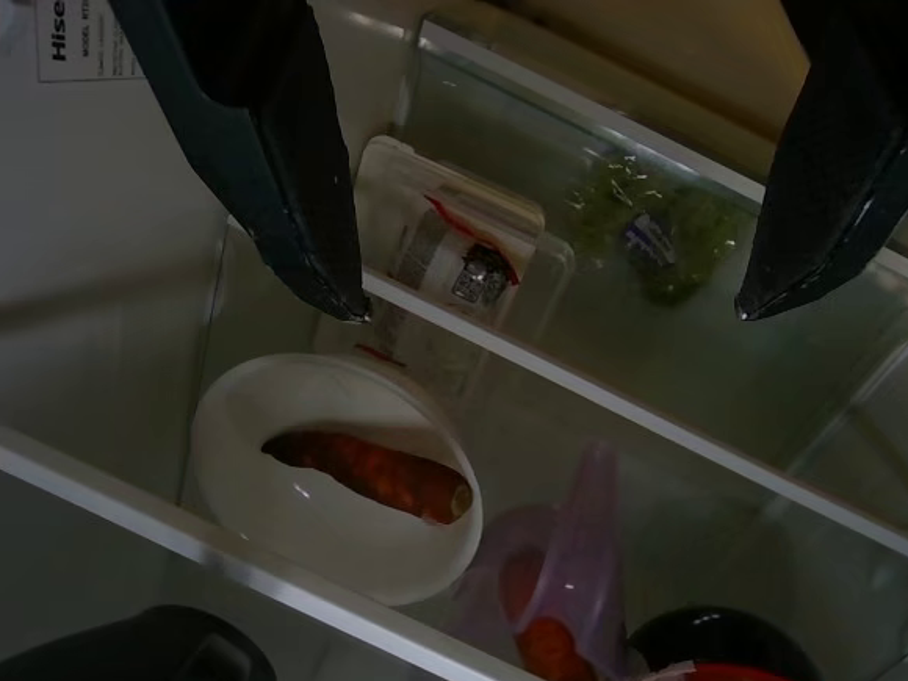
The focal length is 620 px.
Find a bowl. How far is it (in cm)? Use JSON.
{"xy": [393, 556], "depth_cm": 31.0}
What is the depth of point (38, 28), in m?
0.172
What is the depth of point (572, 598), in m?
0.287
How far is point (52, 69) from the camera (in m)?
0.180
